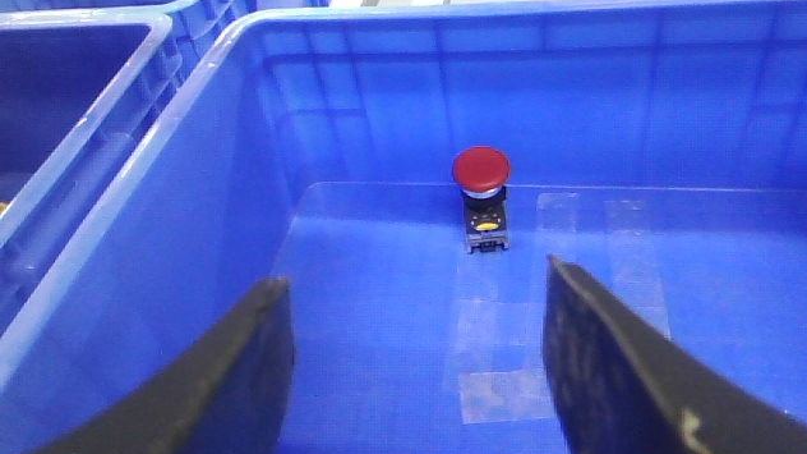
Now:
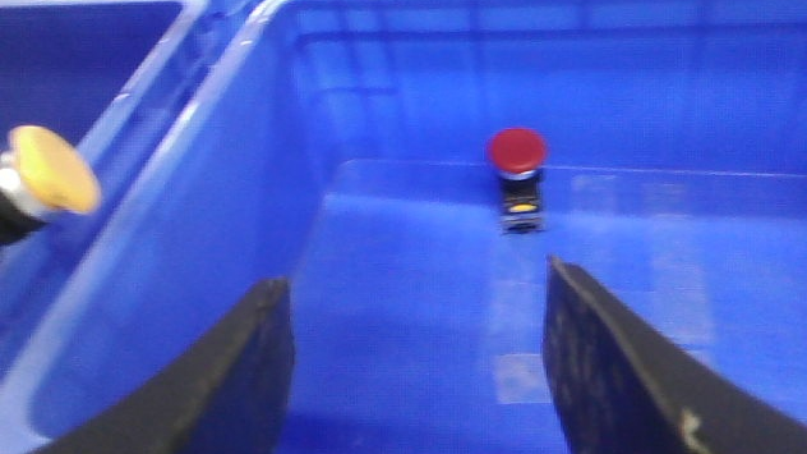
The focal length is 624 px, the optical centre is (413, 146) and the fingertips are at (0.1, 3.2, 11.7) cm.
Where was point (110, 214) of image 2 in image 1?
[68, 236]
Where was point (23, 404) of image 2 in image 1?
out of view
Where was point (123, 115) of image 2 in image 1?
[83, 139]
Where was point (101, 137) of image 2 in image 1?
[60, 161]
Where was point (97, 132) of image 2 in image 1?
[56, 156]
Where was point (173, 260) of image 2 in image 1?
[133, 285]
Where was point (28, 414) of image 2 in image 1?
out of view
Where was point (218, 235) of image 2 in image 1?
[182, 259]
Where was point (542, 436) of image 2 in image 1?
out of view
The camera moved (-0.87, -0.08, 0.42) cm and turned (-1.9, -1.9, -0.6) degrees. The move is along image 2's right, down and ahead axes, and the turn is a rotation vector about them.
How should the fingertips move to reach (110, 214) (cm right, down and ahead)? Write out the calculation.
Match in image 1: (68, 236)
Lens distortion: small, but the shift is too small to rely on once the turn is undone
Estimated depth ≈ 32.7 cm
Right of the camera ≈ -15.7 cm
Down from the camera ≈ 3.5 cm
From the fingertips = (right, down, depth) - fingertips = (-15.7, 3.5, 32.7) - (0.1, 3.2, 11.7) = (-15.8, 0.3, 21.0) cm
Between the fingers? no
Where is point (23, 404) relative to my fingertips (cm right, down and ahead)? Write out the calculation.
Match in image 1: out of view, so can't triangulate
Estimated depth ≈ 23.5 cm
Right of the camera = (x - centre x) * depth / focal length = (23 - 413) * 23.5 / 624 = -14.7 cm
Down from the camera = (y - centre y) * depth / focal length = (404 - 146) * 23.5 / 624 = 9.7 cm
From the fingertips = (right, down, depth) - fingertips = (-14.7, 9.7, 23.5) - (0.1, 3.2, 11.7) = (-14.8, 6.5, 11.8) cm
Between the fingers? no
